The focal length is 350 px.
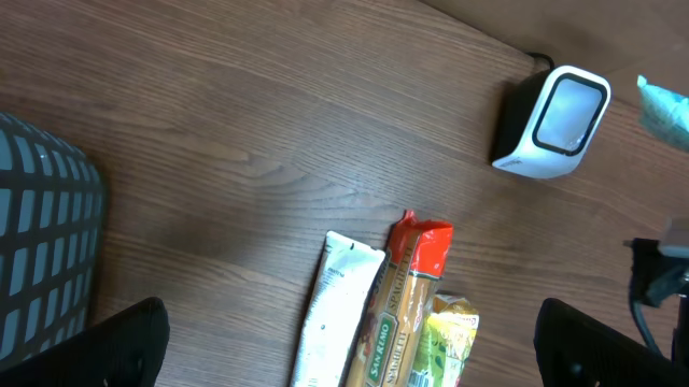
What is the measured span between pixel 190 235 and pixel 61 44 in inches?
9.09

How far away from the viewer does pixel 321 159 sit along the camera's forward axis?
409mm

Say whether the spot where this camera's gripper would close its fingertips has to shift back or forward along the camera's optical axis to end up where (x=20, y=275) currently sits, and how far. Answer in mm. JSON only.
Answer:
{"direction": "forward", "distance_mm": 124}

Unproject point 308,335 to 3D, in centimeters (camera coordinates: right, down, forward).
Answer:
(-4.0, 14.9, 36.9)

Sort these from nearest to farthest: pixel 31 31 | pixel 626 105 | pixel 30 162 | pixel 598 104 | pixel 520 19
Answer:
pixel 30 162, pixel 31 31, pixel 598 104, pixel 520 19, pixel 626 105

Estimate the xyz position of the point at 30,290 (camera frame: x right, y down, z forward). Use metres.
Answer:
(-0.212, 0.065, 0.232)

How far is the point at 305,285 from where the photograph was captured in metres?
0.404

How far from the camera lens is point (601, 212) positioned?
1.648 ft

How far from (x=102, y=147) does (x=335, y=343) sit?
0.318 m

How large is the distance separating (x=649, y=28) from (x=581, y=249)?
28.5 centimetres

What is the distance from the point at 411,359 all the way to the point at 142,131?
1.241 feet

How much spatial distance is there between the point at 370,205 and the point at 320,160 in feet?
0.267

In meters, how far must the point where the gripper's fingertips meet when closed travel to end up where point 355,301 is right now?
0.294

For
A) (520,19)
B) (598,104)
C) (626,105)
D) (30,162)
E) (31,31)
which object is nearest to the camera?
(30,162)

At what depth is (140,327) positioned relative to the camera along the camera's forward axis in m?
0.084

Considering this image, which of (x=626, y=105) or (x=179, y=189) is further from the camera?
(x=626, y=105)

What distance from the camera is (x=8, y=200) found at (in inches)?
7.76

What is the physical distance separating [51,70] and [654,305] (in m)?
0.547

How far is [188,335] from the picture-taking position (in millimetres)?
376

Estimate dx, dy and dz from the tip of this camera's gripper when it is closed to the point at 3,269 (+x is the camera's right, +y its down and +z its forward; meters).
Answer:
(-0.198, 0.010, 0.106)

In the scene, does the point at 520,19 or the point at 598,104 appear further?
the point at 520,19

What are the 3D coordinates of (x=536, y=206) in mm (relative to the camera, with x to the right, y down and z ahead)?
(261, 17, 477)

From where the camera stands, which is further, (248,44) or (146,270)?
(248,44)

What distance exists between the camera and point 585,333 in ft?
0.234

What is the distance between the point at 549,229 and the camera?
0.482 meters

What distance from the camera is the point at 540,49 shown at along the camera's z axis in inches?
18.09

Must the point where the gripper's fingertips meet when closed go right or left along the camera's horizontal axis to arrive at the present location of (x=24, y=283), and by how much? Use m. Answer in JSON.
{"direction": "left", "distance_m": 0.208}
